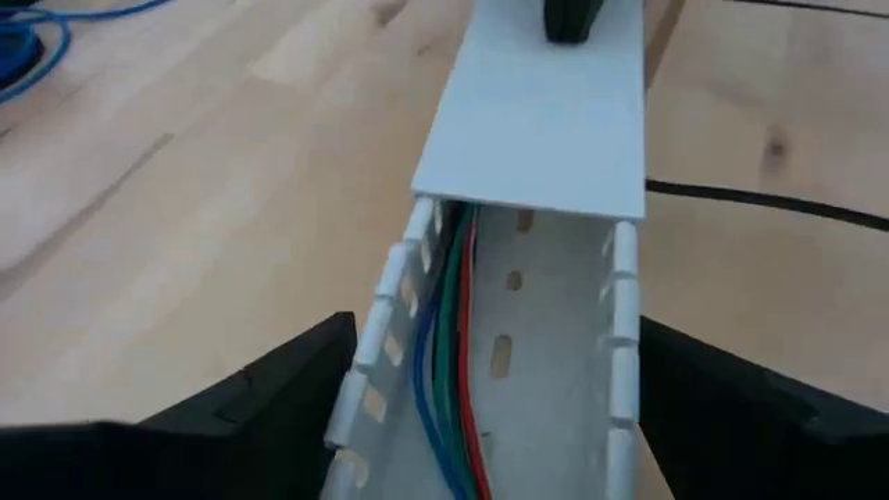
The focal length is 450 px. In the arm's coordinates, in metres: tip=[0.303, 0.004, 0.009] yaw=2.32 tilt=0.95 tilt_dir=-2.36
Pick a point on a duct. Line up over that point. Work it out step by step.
Duct: at (521, 346)
Going straight down, the gripper lands at: (487, 366)
Gap right in the picture ≈ 0.010 m
Gap up in the picture ≈ 0.006 m
Picture right, in the arm's axes = (cos(yaw), sin(yaw)) = (cos(2.32), sin(2.32)) = (-0.681, 0.732)
Picture up, in the arm's axes = (-sin(yaw), cos(yaw)) = (-0.732, -0.681)
Move = gap right × picture right + gap up × picture up = 0.010 × (-0.681, 0.732) + 0.006 × (-0.732, -0.681) = (-0.011, 0.003) m
New position = tip + move = (0.303, 0.004) + (-0.011, 0.003) = (0.292, 0.007) m
Length of the move = √((-0.011)² + 0.003²) = 0.011 m
Already lined up (within 0.02 m)? 0.011 < 0.02, so yes
